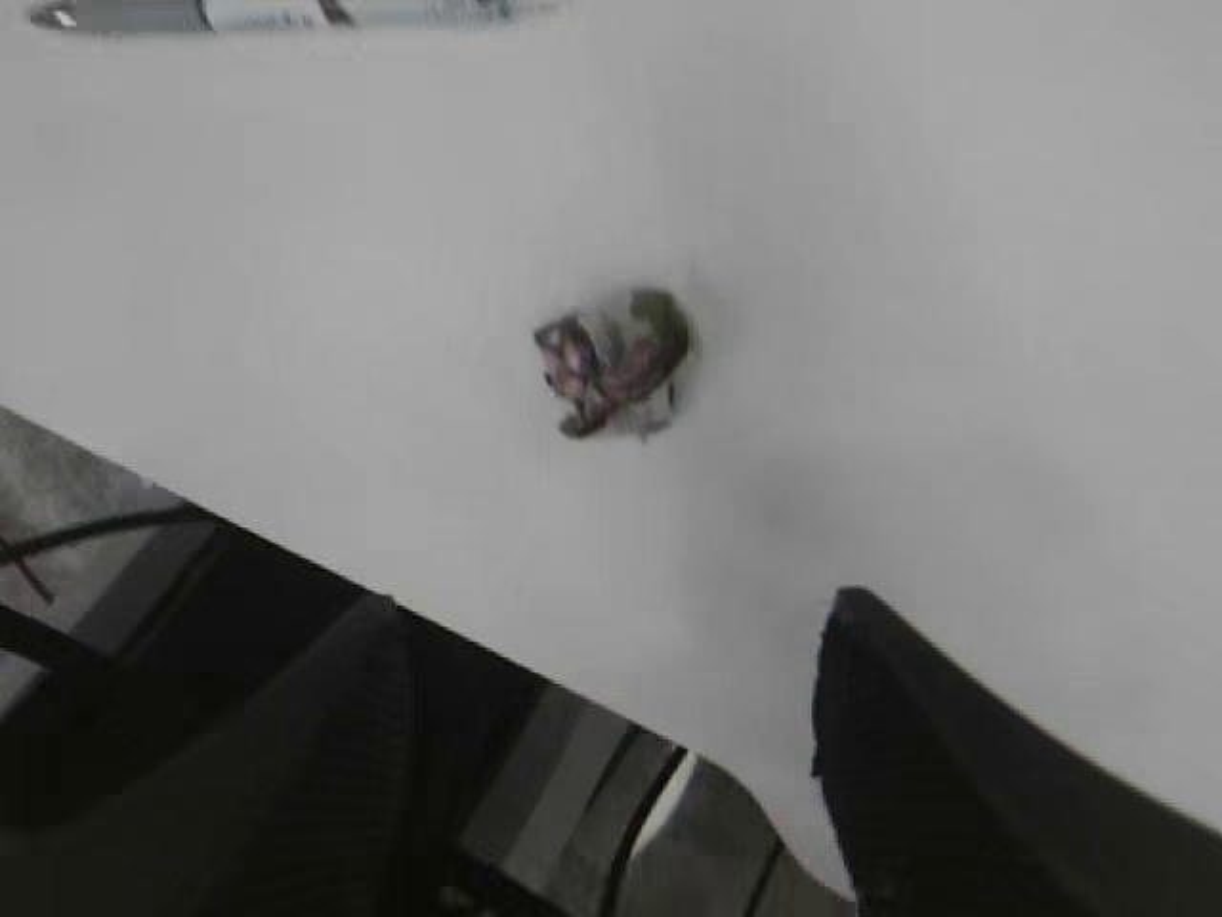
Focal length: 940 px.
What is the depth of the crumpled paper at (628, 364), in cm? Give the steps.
Real span: about 4.3 cm
Edges: (551, 389), (693, 344)
Span in the image = sqrt((693 - 551)^2 + (389 - 344)^2) = 149 px
Depth = focal length * real span / span in the image = 940 * 4.3 / 149 = 27.1 cm
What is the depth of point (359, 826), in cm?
9.9
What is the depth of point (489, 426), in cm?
29.2
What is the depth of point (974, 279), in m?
0.260
